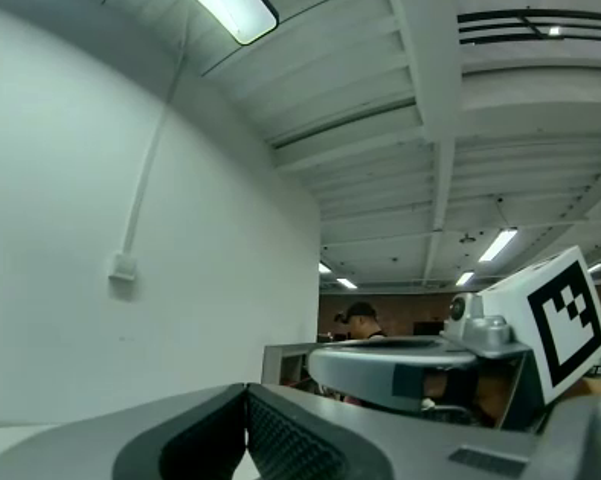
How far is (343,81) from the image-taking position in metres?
1.34

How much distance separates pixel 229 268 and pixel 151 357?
617 millimetres

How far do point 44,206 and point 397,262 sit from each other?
201.98 inches

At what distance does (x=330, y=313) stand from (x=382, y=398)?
5256mm

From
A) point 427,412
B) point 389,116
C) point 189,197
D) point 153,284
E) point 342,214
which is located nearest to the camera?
point 427,412

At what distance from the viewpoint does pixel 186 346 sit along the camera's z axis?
86.5cm

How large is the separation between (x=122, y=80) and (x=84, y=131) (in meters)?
0.35

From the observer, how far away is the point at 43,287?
40.9cm

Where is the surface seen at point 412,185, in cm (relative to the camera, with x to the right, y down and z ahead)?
(115.5, -57.2, 236.1)

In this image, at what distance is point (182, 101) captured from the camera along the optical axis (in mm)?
1047

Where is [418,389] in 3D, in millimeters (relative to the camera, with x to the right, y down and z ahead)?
(63, 72, 100)

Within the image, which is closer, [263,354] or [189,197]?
[189,197]

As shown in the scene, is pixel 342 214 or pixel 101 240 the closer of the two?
pixel 101 240

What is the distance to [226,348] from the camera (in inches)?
42.73

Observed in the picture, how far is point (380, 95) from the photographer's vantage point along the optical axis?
1421mm

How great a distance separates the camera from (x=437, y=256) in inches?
163.00

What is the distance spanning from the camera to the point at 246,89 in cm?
136.0

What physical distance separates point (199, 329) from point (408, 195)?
246.5cm

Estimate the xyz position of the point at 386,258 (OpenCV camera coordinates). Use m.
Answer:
(1.686, 0.329, 4.523)

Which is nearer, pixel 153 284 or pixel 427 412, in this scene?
pixel 427 412

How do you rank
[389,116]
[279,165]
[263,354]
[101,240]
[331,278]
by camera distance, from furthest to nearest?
[331,278], [279,165], [389,116], [263,354], [101,240]

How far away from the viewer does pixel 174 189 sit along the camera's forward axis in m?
0.94

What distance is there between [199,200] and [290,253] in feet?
3.19
